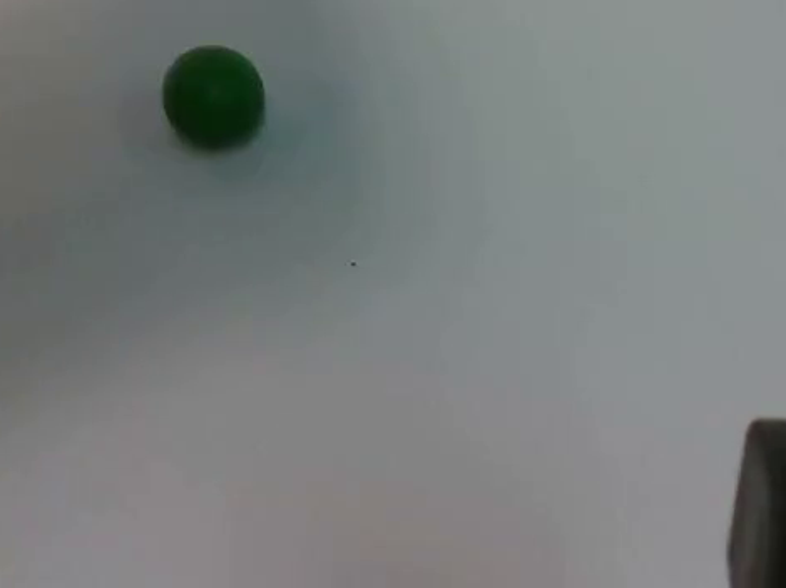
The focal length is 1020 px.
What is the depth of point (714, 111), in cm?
46.7
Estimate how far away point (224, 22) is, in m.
0.49
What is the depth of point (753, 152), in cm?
45.7
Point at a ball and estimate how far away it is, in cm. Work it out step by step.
Position in the image: (211, 94)
Edges: (214, 45), (214, 151)
Size in the image = 151 − 45 = 106 px
Real size ≈ 4.7 cm
Distance from the camera = focal length × real size / size in the image = 1020 × 4.7 / 106 = 45.2 cm
